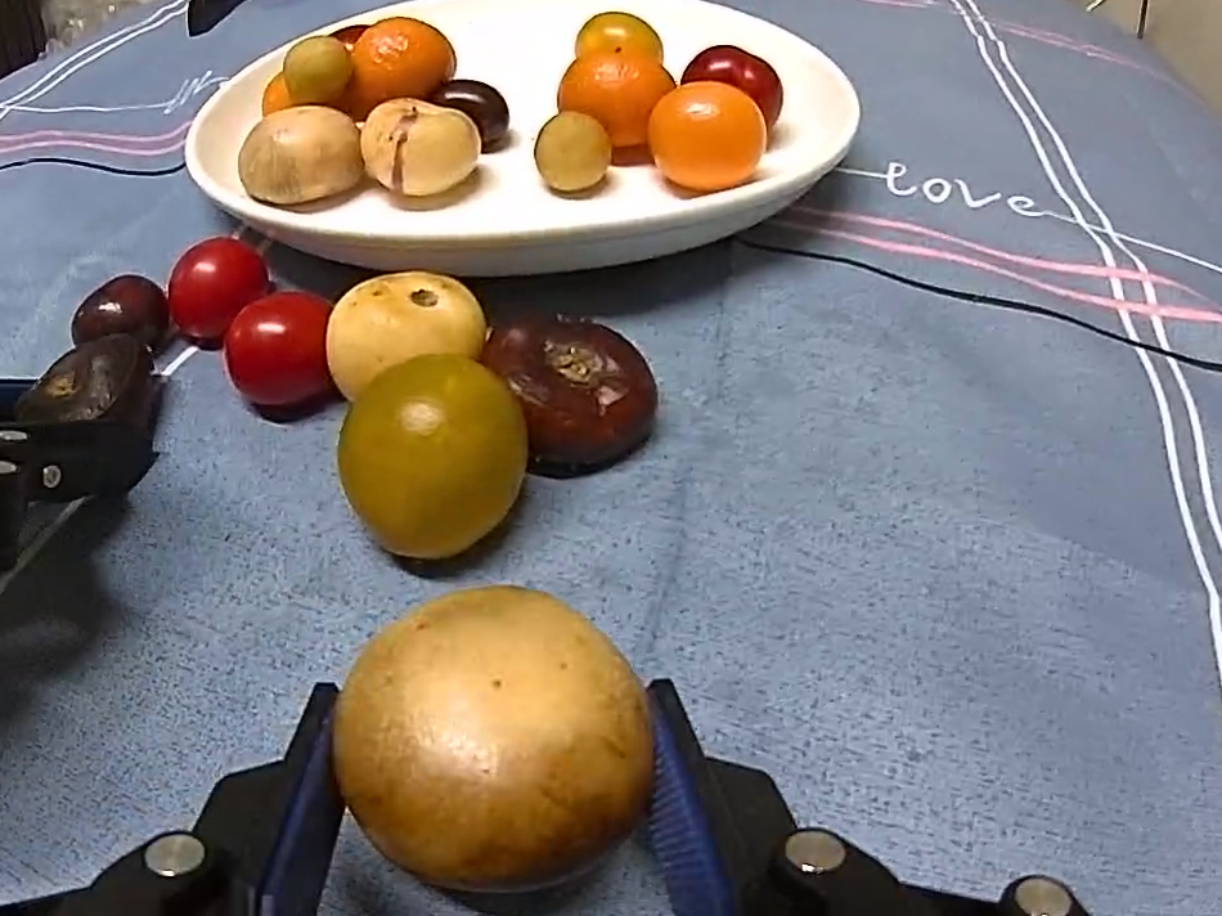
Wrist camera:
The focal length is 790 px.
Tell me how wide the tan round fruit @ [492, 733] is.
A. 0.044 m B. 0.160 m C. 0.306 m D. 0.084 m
A

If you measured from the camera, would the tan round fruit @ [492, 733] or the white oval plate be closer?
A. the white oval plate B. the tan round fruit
B

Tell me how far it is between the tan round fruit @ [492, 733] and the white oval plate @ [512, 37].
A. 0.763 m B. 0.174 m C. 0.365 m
C

